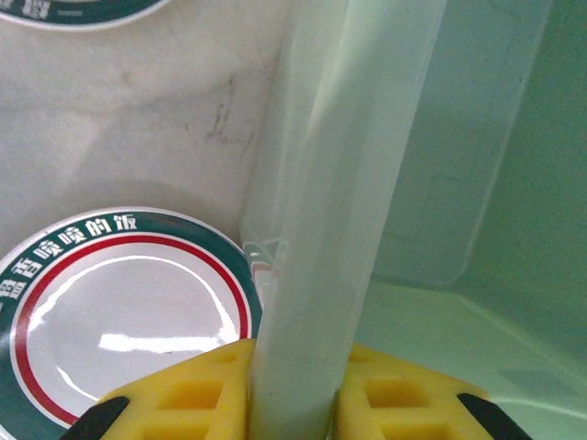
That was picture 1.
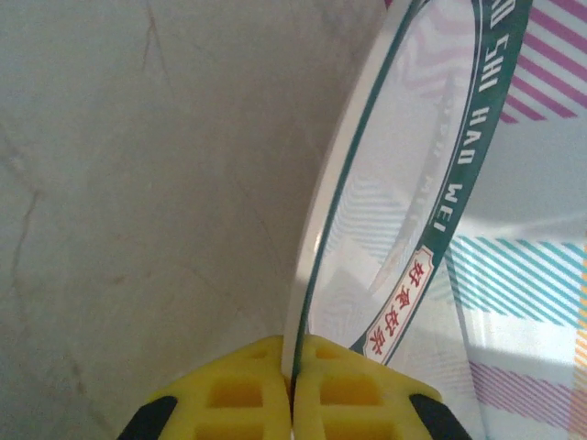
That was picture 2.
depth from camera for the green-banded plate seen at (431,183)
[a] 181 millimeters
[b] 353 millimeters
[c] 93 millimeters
[a]

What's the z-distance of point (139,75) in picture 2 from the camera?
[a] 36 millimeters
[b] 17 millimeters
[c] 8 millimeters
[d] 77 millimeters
[d]

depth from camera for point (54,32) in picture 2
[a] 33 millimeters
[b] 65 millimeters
[b]

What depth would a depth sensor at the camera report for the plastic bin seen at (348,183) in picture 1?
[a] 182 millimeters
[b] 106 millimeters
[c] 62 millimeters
[c]

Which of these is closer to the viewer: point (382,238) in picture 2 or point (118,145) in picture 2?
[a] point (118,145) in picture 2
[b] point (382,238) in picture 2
[a]

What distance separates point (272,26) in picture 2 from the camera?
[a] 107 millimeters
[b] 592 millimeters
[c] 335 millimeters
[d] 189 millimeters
[a]

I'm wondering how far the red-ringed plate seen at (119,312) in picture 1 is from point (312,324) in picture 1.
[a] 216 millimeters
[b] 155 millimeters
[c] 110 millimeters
[a]

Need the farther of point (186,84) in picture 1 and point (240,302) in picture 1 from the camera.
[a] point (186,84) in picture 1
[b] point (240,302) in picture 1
[b]

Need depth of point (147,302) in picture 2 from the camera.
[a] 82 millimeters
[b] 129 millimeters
[a]

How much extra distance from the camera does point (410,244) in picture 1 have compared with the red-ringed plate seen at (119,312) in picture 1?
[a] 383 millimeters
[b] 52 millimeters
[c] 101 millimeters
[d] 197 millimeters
[b]

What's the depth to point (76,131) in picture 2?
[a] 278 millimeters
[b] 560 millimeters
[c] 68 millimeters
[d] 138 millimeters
[c]

